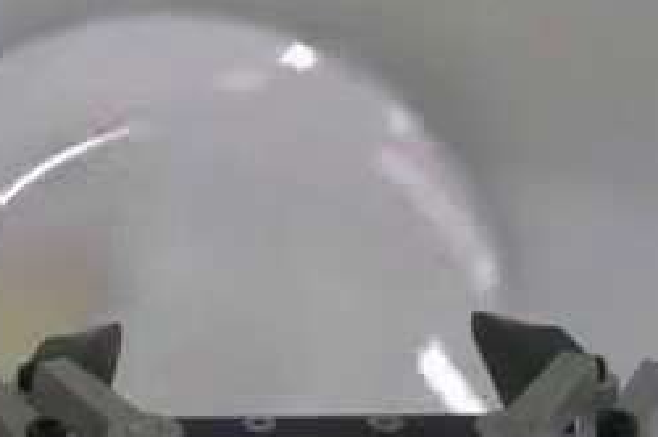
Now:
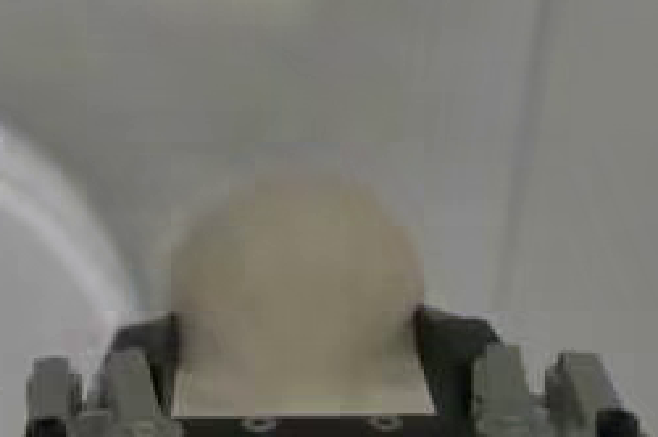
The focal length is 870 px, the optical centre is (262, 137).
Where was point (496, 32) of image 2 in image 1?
out of view
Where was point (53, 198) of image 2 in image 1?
[409, 148]
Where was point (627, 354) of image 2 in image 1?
out of view
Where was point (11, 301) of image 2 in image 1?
[358, 263]
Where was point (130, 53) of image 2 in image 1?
out of view
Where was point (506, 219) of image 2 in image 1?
out of view
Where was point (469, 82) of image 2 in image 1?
out of view
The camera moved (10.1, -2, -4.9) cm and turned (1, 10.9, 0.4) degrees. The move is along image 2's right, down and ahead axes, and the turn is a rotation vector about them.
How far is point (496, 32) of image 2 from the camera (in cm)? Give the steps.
Match in image 1: out of view, so can't triangulate
Estimated depth ≈ 59.2 cm
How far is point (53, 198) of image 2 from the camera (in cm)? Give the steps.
Match in image 1: (409, 148)
Lens distortion: small
With the camera's turn undone = (409, 148) rotated by (-1, -10.9, -0.4) degrees = (242, 163)
Disparity in x = 242 - 53 = 189 px
Pixels from centre = 242 - 262 = -20 px
Depth = (focal length · move right - pixels from centre · move ahead) / disparity = (870 · 10.1 - (-20) · (-4.9)) / 189 = (8787 - 98) / 189 = 8689 / 189 = 46.0 cm
